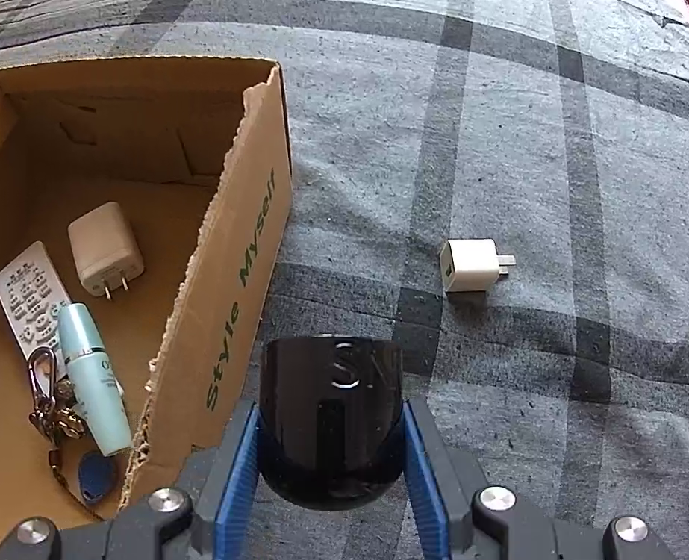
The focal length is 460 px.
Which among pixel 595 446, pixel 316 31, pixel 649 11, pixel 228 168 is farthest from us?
pixel 649 11

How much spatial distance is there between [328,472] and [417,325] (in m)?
0.180

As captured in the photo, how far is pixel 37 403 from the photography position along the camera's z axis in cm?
21.7

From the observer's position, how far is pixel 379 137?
1.077 ft

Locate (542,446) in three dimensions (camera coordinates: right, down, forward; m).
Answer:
(0.115, 0.095, 0.237)

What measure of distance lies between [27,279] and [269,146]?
0.187 m

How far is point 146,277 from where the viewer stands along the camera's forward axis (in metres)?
0.281

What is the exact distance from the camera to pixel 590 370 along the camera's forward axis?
0.831ft

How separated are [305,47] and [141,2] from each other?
228mm

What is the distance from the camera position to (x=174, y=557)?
0.061 meters

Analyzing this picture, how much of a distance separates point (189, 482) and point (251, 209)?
0.153 m

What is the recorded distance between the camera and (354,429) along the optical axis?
9.6 centimetres

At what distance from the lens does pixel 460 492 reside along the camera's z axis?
0.246 ft

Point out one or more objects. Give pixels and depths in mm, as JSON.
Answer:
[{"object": "plaid bedspread", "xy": [490, 75], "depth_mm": 361}, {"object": "small white plug adapter", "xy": [472, 266], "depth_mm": 262}]

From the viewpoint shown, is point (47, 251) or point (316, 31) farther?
point (316, 31)

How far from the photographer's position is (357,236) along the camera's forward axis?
29.3 cm

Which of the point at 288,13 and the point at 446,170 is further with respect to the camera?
the point at 288,13

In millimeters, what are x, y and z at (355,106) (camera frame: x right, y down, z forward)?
(9, -135, 340)
